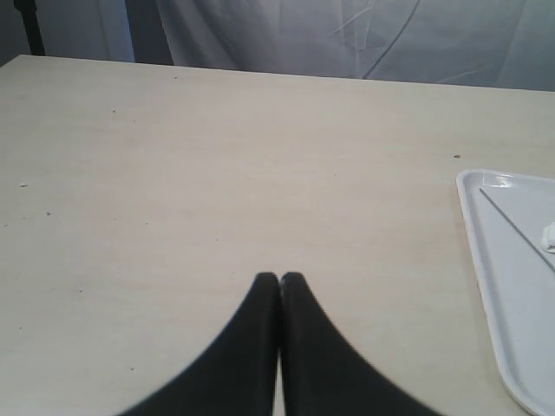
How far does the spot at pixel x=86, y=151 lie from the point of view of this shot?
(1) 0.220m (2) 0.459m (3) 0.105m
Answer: 2
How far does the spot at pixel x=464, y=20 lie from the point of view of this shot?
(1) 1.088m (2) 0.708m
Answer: 2
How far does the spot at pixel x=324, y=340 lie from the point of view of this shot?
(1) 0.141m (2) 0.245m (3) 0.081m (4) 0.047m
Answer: 3
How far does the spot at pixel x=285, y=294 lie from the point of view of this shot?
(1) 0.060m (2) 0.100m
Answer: 2
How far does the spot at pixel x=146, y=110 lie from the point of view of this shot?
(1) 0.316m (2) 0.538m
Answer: 2
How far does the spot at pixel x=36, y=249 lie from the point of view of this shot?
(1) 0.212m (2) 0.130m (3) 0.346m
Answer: 3
